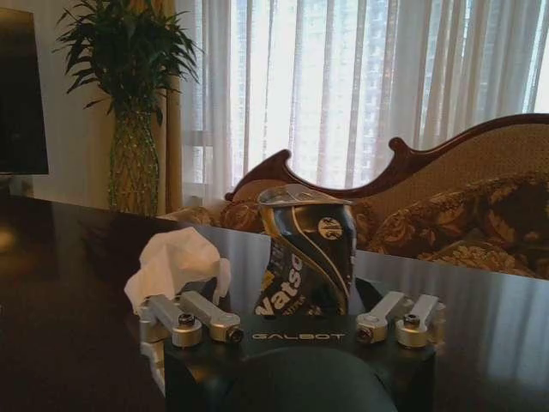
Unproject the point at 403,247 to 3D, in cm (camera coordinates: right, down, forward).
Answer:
(49.8, 14.7, 125.7)

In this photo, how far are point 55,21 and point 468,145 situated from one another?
2674 millimetres

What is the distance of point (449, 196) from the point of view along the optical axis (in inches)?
49.87

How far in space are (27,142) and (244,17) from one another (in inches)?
64.76

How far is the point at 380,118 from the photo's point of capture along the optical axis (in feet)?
6.900

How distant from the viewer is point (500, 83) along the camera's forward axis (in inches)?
72.86

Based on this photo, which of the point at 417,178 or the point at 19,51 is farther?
the point at 19,51

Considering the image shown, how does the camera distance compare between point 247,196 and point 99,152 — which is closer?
point 247,196

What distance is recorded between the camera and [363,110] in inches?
84.13

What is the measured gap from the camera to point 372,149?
2.149 metres

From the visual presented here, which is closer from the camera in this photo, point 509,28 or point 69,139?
point 509,28

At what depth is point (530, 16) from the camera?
1.763 m

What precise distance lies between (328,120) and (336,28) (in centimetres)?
57.4

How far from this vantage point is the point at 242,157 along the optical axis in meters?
2.539

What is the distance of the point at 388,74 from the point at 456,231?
123.7 centimetres

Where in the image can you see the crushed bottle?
(306, 251)

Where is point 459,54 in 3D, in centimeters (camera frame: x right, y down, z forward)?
(107.4, -87.8, 189.7)

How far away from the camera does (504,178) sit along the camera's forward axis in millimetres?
1172
